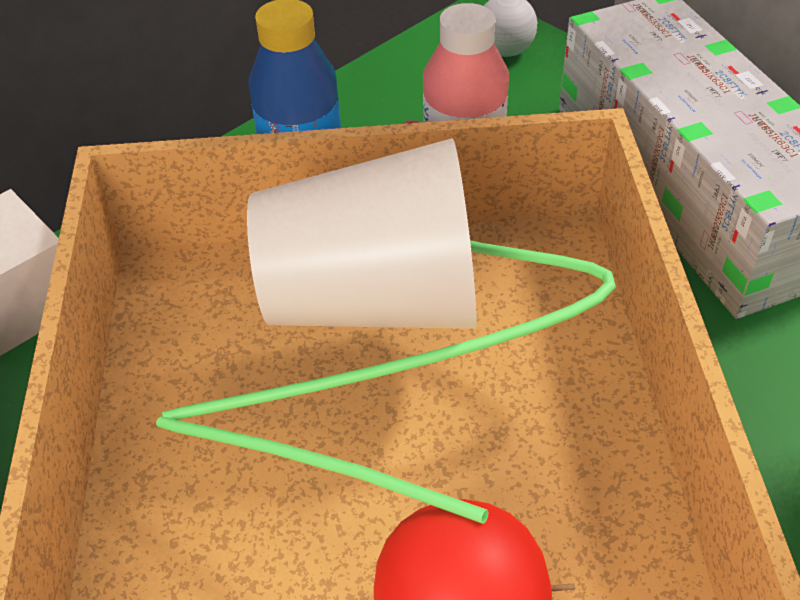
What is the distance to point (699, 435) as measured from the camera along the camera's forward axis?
0.44 metres

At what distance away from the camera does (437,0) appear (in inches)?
92.20

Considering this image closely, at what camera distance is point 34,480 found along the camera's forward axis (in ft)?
1.34

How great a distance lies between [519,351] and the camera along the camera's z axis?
1.738 ft

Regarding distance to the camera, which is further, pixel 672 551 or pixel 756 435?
pixel 756 435

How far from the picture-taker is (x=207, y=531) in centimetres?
46.3

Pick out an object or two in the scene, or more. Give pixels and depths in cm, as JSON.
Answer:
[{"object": "ball", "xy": [513, 25], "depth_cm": 68.2}]

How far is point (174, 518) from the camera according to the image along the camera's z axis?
1.535ft

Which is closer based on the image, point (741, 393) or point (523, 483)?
point (523, 483)

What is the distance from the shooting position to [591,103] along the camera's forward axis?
0.62m

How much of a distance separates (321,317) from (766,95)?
29.4cm

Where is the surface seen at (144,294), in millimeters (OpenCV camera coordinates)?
(-145, -3, 564)

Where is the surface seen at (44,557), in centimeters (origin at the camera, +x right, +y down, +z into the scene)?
(-14.8, 10.7, 41.3)

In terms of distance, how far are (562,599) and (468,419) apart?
103 mm

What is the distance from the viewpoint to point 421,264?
1.390 ft

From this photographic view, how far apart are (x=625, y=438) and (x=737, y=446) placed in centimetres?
9.3

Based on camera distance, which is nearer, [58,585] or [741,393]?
[58,585]

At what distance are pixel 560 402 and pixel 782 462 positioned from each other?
0.11 metres
